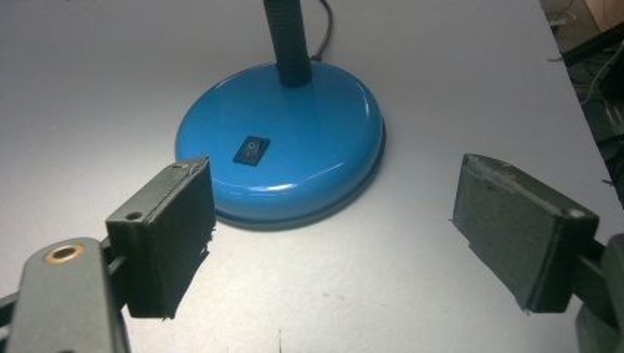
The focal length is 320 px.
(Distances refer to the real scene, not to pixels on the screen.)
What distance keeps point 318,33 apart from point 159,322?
27.6 centimetres

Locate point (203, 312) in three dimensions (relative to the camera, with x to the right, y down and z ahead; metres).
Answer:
(-0.052, 0.066, 0.156)

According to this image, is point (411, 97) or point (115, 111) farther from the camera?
point (115, 111)

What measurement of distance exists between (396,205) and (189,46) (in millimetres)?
270

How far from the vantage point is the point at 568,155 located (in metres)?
0.190

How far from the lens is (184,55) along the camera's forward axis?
314 mm

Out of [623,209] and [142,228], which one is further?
[623,209]

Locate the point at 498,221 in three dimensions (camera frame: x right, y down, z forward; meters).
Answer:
(0.049, 0.011, 0.083)

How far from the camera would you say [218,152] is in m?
0.192

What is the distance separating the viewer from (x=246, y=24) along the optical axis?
0.344 metres

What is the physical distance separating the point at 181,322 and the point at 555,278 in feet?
0.497

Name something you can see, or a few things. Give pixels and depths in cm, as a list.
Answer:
- black rocker switch (252,147): 18.8 cm
- black gooseneck (286,36): 19.9 cm

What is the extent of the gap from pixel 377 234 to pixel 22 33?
1.622 ft

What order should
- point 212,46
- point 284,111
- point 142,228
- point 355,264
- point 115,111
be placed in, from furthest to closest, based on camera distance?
point 212,46, point 115,111, point 284,111, point 355,264, point 142,228

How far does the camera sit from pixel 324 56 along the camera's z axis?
0.934ft

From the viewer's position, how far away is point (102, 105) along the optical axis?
0.275 m

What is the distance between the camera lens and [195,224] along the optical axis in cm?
8.6

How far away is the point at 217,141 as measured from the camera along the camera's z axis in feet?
0.647
